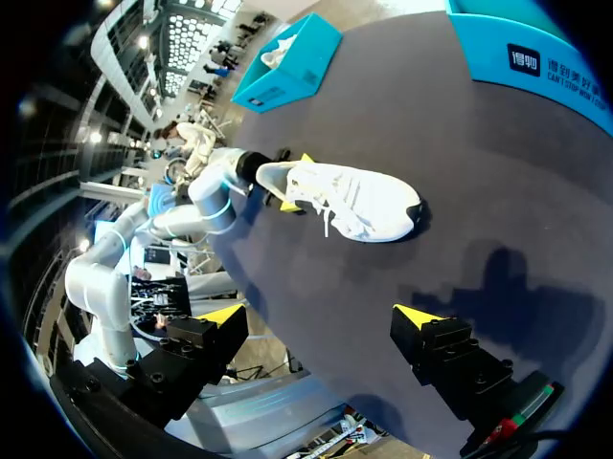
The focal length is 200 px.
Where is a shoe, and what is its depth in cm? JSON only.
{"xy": [375, 207], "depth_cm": 24.9}
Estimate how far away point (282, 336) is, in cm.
44.5
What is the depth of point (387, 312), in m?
0.280
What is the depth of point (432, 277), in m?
0.241
